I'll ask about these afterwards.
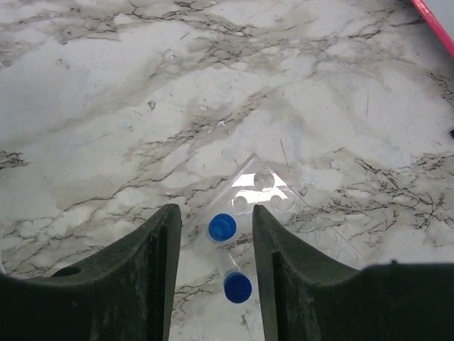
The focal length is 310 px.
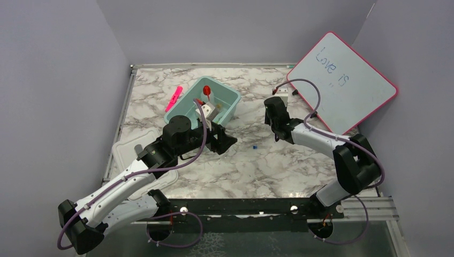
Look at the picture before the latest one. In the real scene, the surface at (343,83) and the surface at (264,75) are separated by 66 mm, point to point.
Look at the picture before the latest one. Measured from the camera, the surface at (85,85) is 247 mm away.
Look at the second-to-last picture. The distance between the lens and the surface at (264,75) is 258 mm.
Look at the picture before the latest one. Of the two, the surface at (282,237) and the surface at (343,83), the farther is the surface at (343,83).
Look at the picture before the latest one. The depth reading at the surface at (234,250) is 234 mm.
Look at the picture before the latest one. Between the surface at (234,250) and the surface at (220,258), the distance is 12 mm.
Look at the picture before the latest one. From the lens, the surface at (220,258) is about 233 mm away.
